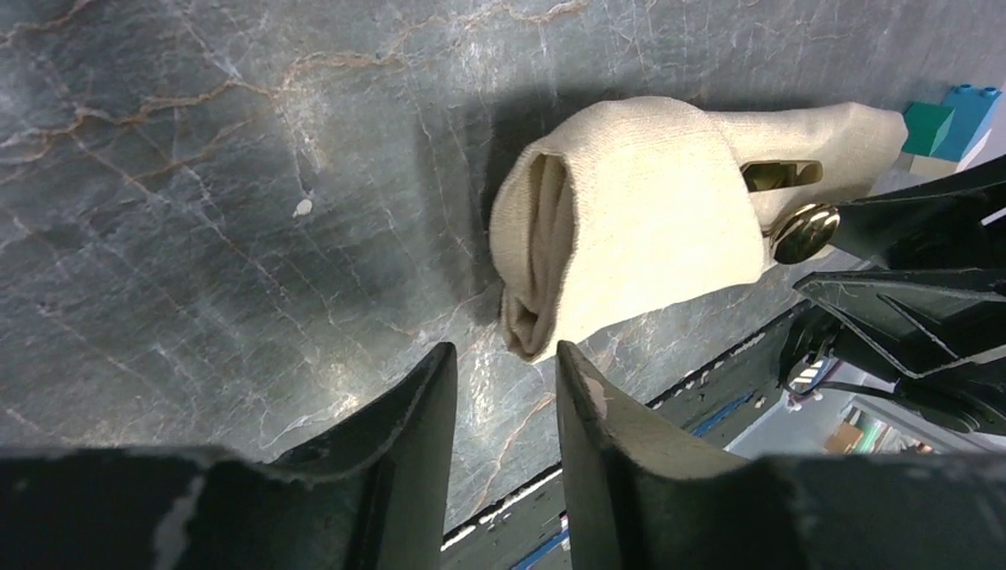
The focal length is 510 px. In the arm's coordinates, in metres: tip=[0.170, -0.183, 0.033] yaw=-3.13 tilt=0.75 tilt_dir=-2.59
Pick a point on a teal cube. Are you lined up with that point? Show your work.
Teal cube: at (927, 118)
Where the gripper would land if it went straight down: (452, 310)
Gap right in the image ≈ 0.393 m
Gap up in the image ≈ 0.012 m
Image right, in the arm's axes = (cos(yaw), sin(yaw)) = (cos(-3.13), sin(-3.13)) = (-1.000, -0.012)
Image up, in the arm's axes = (-sin(yaw), cos(yaw)) = (0.012, -1.000)
Move = gap right × image right + gap up × image up = 0.393 × (-1.000, -0.012) + 0.012 × (0.012, -1.000) = (-0.393, -0.017) m
Goal = tip + move = (0.170, -0.183) + (-0.393, -0.017) = (-0.223, -0.200) m
Length of the move = √((-0.393)² + (-0.017)²) = 0.393 m
Lined up (within 0.02 m)? 0.393 ≥ 0.02, so no
